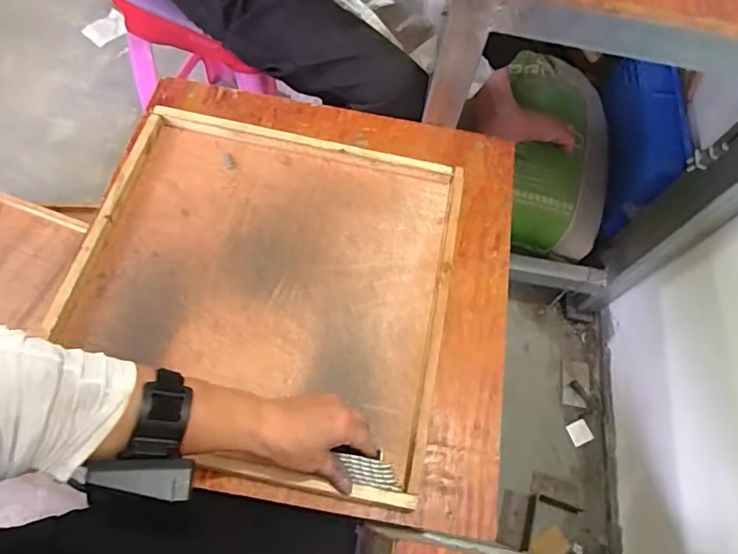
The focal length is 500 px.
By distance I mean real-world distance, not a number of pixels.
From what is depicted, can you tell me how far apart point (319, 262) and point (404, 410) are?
7.53 inches

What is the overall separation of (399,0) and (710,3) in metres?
0.535

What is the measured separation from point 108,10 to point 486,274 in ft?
4.666

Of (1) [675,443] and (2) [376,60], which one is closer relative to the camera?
(2) [376,60]

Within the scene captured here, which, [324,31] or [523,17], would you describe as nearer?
[523,17]

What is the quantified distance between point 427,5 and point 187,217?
628mm

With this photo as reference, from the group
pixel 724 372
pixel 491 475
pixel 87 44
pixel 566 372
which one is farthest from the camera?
pixel 87 44

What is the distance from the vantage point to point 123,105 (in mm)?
1280

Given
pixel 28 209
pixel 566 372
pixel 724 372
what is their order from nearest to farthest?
pixel 724 372, pixel 28 209, pixel 566 372

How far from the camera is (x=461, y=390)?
1.765 feet

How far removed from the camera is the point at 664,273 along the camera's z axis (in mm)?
944

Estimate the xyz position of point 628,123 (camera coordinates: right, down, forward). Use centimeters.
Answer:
(54.6, -32.4, 105.4)

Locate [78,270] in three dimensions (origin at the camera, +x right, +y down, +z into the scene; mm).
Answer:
(-315, -7, 542)

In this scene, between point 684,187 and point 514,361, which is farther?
point 514,361

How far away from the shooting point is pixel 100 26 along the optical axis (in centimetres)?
138.4

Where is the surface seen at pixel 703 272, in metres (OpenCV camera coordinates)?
(0.566, -0.008, 0.846)

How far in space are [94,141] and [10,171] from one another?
0.204 m

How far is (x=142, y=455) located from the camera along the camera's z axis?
1.177ft

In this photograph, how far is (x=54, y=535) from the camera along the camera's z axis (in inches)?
18.12

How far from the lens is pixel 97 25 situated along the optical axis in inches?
54.40

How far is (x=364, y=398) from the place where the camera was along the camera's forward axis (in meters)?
0.520

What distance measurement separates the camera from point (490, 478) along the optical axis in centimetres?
51.3

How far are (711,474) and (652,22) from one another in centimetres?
64.8
